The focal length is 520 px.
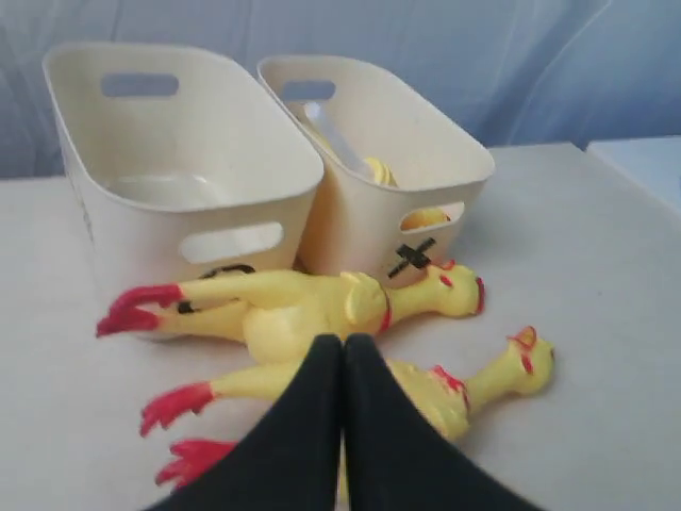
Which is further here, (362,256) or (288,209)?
(362,256)

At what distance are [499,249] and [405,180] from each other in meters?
0.15

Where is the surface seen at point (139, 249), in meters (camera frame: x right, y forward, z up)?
(-0.133, 0.350, -0.012)

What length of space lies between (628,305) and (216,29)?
607 mm

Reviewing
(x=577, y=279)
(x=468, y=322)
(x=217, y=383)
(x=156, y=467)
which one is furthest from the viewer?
(x=577, y=279)

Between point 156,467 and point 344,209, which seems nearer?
point 156,467

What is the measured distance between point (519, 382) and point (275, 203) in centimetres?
25.9

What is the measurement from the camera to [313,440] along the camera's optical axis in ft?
0.25

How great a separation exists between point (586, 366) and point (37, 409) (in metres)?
0.48

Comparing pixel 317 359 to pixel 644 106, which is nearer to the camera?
pixel 317 359

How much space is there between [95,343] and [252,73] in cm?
44.5

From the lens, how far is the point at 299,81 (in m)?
0.60

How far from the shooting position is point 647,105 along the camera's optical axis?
120.7cm

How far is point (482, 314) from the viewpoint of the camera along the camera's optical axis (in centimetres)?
54.9

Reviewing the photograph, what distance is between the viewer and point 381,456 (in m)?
0.07

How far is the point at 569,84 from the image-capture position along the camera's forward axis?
3.426 feet

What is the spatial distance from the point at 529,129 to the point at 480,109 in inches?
6.49

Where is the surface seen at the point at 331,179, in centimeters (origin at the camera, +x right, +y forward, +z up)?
(-0.7, 44.6, 4.5)

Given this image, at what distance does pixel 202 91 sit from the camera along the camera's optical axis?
0.55 m

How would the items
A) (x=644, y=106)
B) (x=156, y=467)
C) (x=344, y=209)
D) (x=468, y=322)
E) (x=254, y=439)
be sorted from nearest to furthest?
(x=254, y=439)
(x=156, y=467)
(x=344, y=209)
(x=468, y=322)
(x=644, y=106)

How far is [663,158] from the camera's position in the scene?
0.99 meters

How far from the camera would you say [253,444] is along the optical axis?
7.4 cm

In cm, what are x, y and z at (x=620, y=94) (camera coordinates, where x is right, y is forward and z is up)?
(60.4, 113.5, 29.5)
